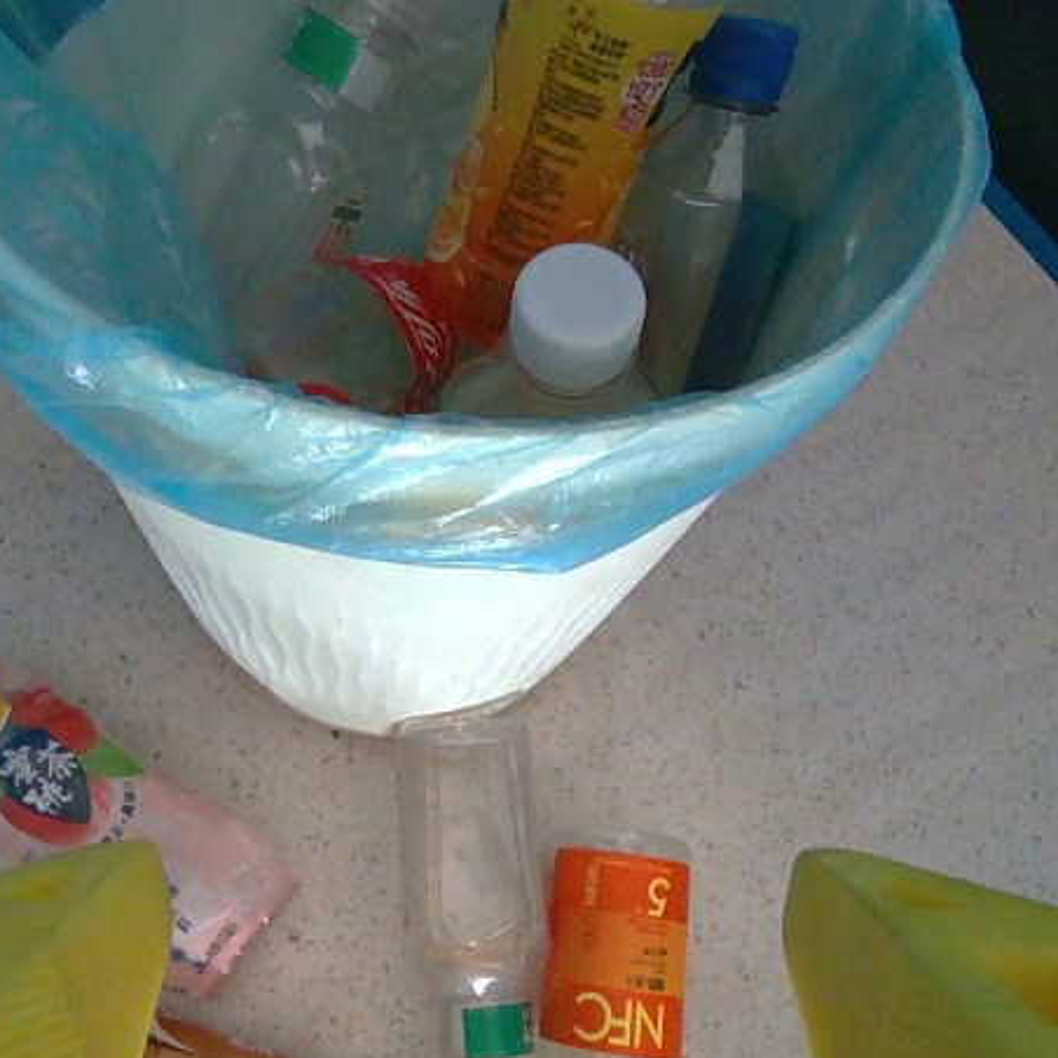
1. What distance separates the orange-label bottle at [619, 907] from the camera?
It's roughly 14.4 in from the lens.
2. Any idea how wide the orange-label bottle at [619, 907] is?
roughly 2.1 in
3. In this picture, how far from the camera is the orange juice bottle at [584, 69]?
Roughly 9.8 in.
